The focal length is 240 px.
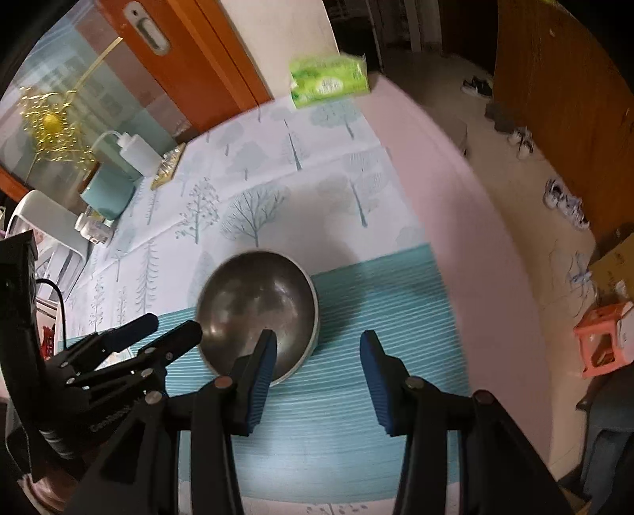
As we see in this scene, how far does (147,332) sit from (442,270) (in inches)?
10.78

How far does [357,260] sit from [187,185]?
1.087 ft

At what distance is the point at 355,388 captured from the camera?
0.188 m

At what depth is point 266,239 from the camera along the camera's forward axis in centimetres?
26.7

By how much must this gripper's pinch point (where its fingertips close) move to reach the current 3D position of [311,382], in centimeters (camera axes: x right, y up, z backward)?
(-0.7, -6.1, -7.0)

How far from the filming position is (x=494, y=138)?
1.033m

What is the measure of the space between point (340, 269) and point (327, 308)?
4.0 cm

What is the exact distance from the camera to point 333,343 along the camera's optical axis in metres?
0.207

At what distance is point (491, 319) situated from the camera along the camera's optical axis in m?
0.172

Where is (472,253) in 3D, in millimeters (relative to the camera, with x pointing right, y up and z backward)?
(147, 18, -197)

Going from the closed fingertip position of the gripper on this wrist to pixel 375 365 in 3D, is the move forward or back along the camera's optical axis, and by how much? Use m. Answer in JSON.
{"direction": "back", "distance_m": 0.039}

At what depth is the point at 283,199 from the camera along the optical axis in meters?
0.280

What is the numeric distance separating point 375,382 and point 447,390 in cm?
12.8

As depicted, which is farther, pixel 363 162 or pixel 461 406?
pixel 363 162

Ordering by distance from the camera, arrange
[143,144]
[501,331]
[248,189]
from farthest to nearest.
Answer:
[143,144] > [248,189] > [501,331]

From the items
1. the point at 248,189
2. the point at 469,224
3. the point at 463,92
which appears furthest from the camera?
the point at 463,92

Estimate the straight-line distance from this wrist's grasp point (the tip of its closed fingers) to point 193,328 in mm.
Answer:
93

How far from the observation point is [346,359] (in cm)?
19.9

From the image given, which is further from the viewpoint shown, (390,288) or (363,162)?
(363,162)

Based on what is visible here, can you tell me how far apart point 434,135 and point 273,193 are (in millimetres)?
229

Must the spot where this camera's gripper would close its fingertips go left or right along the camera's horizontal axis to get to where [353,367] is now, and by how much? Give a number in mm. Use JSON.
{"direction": "right", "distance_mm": 29}

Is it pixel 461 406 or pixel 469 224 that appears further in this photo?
pixel 469 224

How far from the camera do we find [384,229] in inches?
9.08

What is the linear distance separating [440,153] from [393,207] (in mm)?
108

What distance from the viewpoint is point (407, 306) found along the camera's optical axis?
20.0 centimetres

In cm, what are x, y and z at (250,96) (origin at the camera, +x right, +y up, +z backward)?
(-13.5, 35.3, -37.8)

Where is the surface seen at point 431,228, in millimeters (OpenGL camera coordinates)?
(112, 43, -217)
